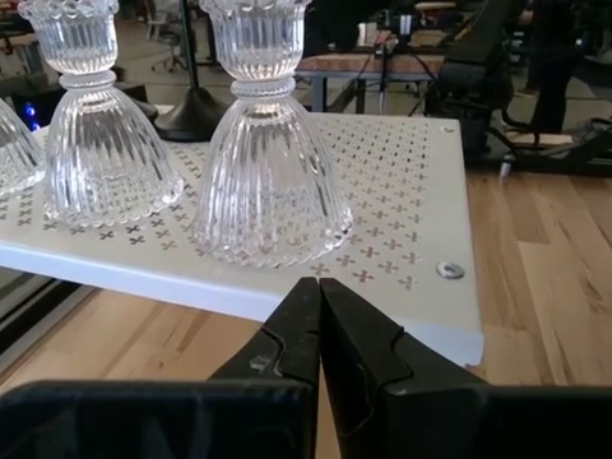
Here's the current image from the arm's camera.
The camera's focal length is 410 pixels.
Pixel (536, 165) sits 64.3cm from the camera.
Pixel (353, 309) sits 8.5cm from the camera.
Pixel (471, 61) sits 57.2cm from the camera.
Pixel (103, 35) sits 18.1cm from the camera.
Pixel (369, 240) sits 18.1cm from the camera.
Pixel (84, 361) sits 32.1cm from the camera.
